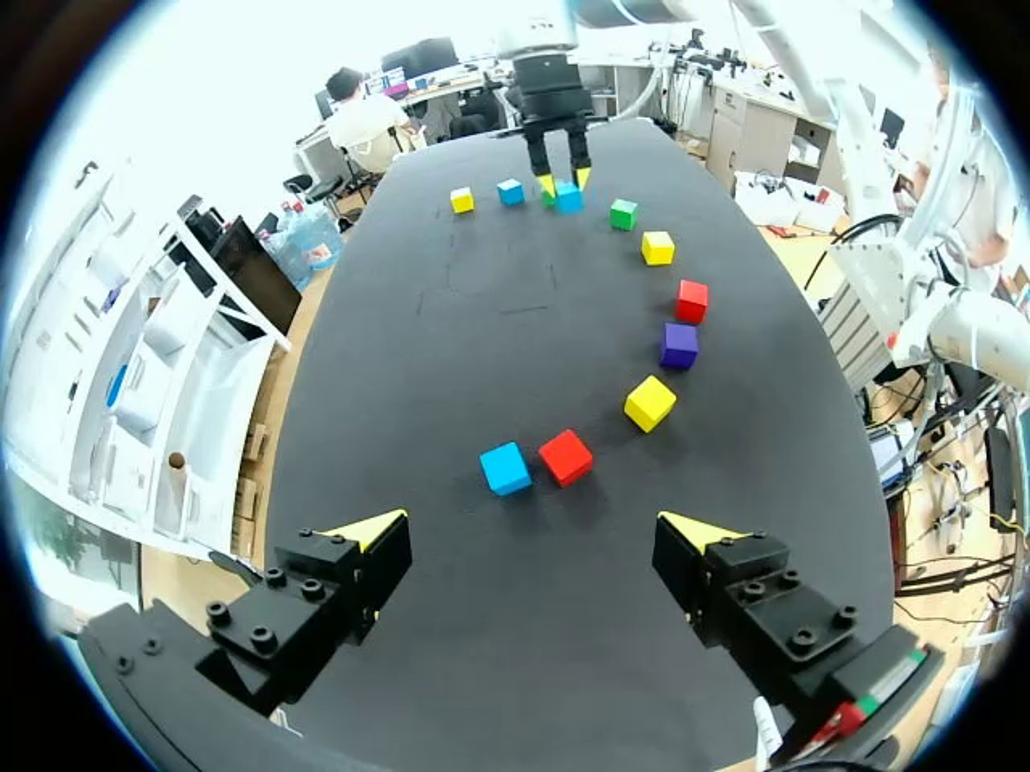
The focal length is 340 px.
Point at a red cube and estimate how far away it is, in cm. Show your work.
Location: (567, 457)
Endpoints: (553, 438), (579, 476)
Apparent size = √((579 − 553)² + (476 − 438)²) = 46 px
Real size ≈ 3.6 cm
Distance from the camera = focal length × real size / apparent size = 340 × 3.6 / 46 = 26.6 cm
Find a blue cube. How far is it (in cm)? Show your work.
Location: (506, 470)
Endpoints: (496, 447), (513, 491)
Apparent size = √((513 − 496)² + (491 − 447)²) = 47 px
Real size ≈ 3.6 cm
Distance from the camera = focal length × real size / apparent size = 340 × 3.6 / 47 = 26.0 cm
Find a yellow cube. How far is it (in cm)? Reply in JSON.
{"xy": [649, 402], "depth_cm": 26.1}
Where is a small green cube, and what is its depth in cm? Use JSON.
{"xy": [623, 209], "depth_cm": 38.7}
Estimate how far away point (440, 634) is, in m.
0.22
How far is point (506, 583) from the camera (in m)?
0.24
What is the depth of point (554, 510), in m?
0.26
